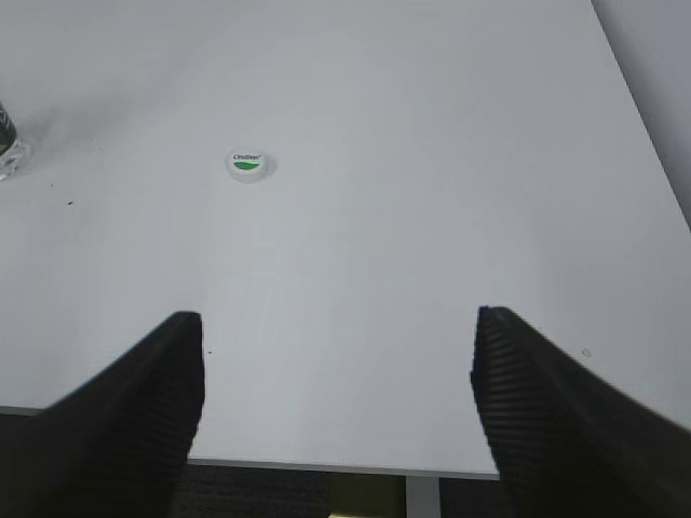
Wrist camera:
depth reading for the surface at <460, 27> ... 60.5 centimetres
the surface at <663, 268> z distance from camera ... 42.0 centimetres
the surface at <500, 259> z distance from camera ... 42.4 centimetres
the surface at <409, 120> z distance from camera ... 51.5 centimetres
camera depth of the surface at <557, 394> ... 8.3 centimetres
